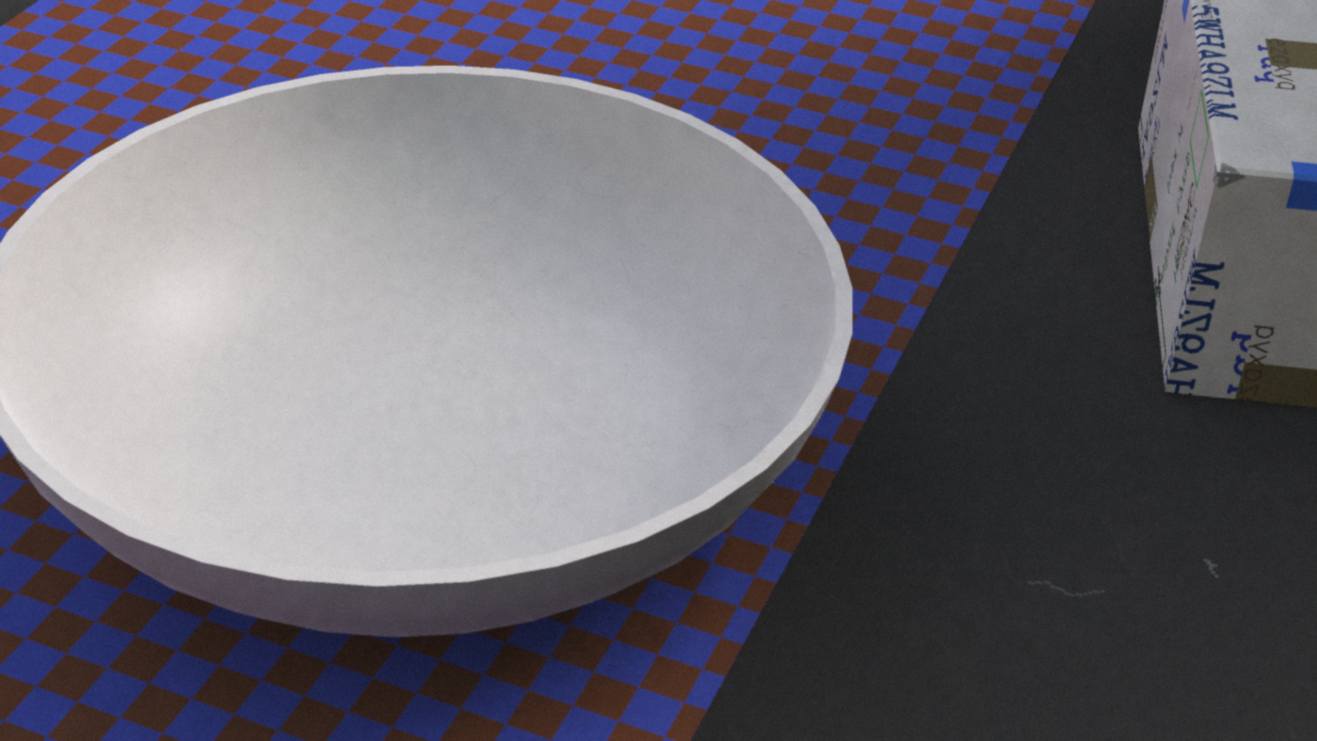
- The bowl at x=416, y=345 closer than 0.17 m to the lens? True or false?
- False.
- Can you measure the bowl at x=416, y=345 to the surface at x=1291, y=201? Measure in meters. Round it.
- The segment joining the bowl at x=416, y=345 and the surface at x=1291, y=201 has a length of 0.17 m.
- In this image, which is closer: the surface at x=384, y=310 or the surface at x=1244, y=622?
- The surface at x=384, y=310 and the surface at x=1244, y=622 differ in depth, and the closer of them is the surface at x=1244, y=622.
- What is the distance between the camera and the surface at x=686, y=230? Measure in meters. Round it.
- Seen from the camera, the surface at x=686, y=230 lies at a depth of 0.40 m.
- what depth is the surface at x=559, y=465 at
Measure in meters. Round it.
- Relative to the camera, the surface at x=559, y=465 sits at a depth of 0.37 m.
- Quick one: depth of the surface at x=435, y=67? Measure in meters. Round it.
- The surface at x=435, y=67 is at a depth of 0.42 m.
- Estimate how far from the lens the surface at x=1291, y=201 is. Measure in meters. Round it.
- The distance from the camera to the surface at x=1291, y=201 is 0.37 m.
